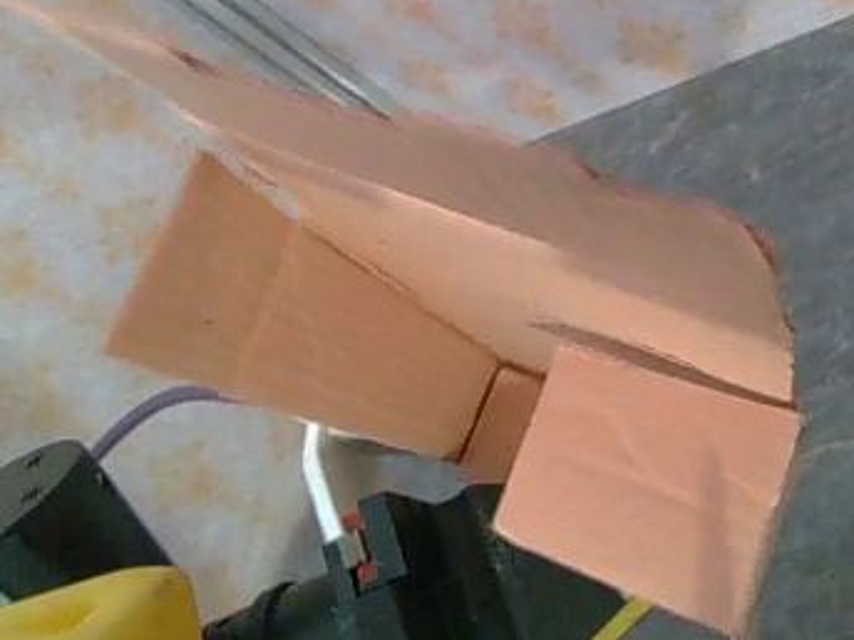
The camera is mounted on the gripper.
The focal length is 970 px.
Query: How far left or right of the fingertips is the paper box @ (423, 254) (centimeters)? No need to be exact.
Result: Left 2 cm.
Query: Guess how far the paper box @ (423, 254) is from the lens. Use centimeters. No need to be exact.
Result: 16 cm.
